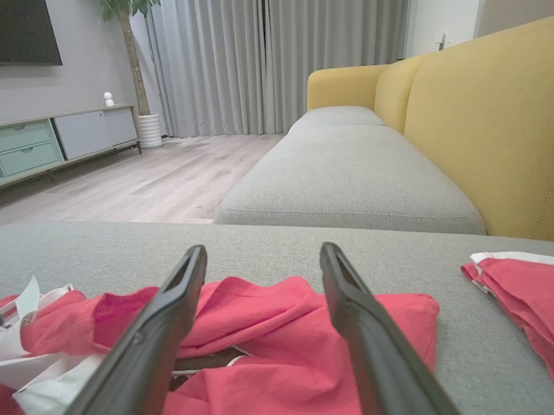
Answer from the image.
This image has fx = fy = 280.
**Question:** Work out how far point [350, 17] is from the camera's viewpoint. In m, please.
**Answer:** Approx. 3.088 m

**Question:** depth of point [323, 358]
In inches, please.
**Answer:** Approx. 7.0 in

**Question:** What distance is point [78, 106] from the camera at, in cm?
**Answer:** Approx. 257.6 cm

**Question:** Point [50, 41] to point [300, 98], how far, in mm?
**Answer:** Approx. 2445 mm

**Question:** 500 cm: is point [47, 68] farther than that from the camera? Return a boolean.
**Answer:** False

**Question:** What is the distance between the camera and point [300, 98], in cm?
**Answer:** Approx. 347.3 cm

